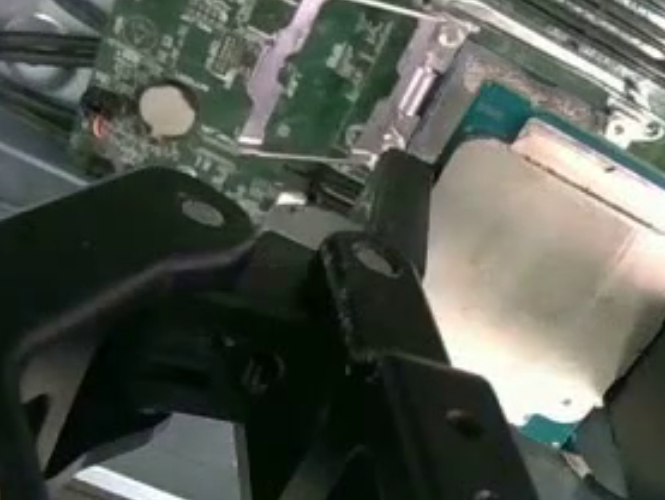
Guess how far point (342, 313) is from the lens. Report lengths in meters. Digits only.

0.100

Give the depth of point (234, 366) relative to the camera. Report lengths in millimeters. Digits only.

107

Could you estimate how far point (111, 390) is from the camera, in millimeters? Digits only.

104

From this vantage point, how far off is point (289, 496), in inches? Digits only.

3.9

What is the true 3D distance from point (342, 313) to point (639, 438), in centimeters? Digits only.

6.5

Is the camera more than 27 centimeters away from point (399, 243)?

No

